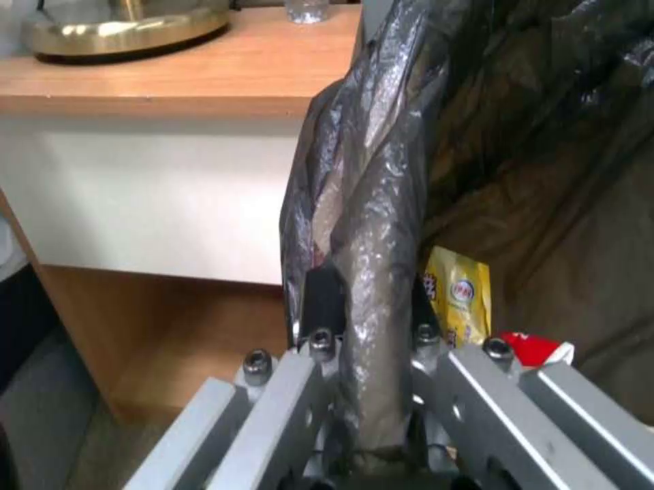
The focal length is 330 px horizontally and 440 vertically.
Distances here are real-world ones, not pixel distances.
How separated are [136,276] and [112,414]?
170mm

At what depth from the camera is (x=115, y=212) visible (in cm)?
33.3

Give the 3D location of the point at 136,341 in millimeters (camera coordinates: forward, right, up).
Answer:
(564, -322, -120)

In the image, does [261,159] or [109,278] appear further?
[109,278]

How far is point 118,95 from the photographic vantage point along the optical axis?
0.255 meters

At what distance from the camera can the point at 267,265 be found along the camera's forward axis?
0.346 meters

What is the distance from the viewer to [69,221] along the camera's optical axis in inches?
13.73

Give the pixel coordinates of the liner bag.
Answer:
(372, 272)

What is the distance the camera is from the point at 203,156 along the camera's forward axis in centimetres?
28.3

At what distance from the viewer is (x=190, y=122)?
27.0 cm

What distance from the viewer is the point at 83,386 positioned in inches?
20.49

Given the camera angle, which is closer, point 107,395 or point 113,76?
point 113,76

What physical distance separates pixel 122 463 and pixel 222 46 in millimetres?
483

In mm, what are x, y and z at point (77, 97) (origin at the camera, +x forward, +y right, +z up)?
(260, -196, 89)

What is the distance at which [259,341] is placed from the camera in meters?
0.591

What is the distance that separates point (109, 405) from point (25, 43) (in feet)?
1.297

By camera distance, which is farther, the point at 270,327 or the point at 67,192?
the point at 270,327

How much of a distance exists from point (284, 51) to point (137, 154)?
153mm
